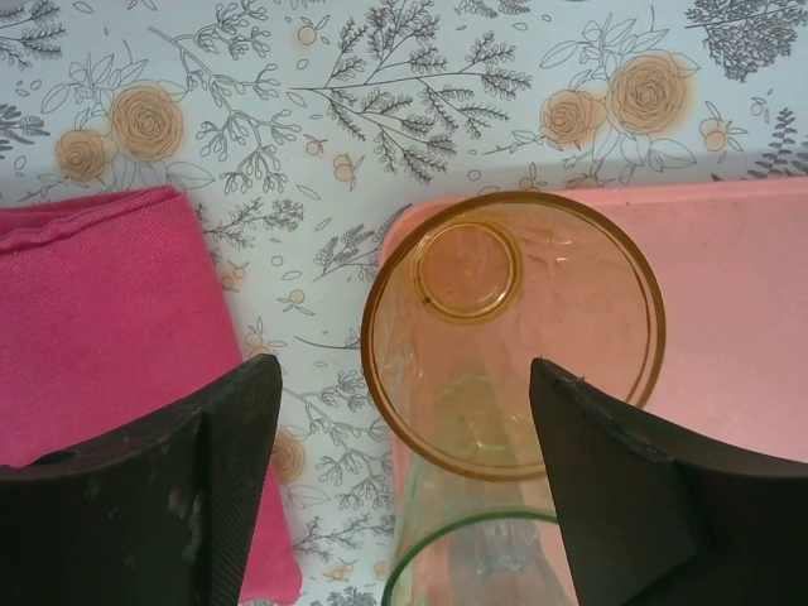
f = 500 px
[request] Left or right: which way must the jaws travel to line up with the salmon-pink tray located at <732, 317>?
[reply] right
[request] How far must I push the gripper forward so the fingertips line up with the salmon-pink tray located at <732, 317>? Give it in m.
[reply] 0.091
